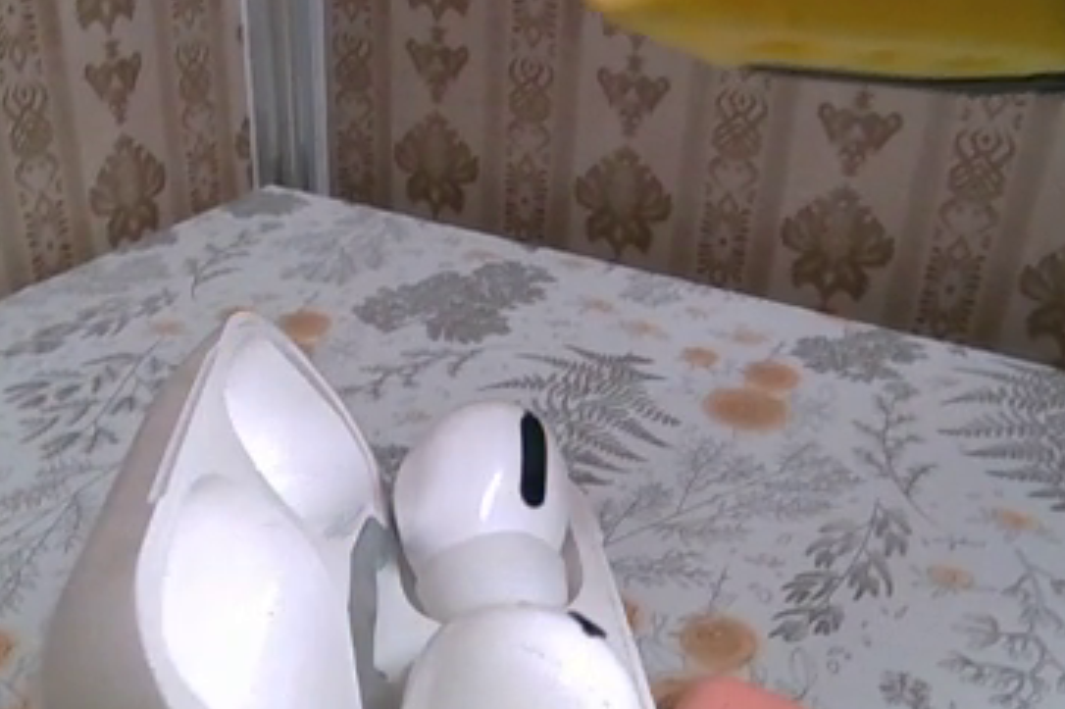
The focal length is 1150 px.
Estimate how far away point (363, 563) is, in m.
0.089
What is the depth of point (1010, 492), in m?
0.501
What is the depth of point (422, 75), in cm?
78.7
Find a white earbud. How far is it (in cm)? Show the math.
Pixel: (481, 507)
Endpoints: (395, 510), (566, 510)
Size in pixels = 566 − 395 = 171 px
True size ≈ 1.4 cm
Distance from the camera = focal length × true size ÷ size in pixels = 1150 × 1.4 ÷ 171 = 9.4 cm
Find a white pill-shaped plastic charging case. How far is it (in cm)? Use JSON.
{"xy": [239, 631], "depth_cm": 6.7}
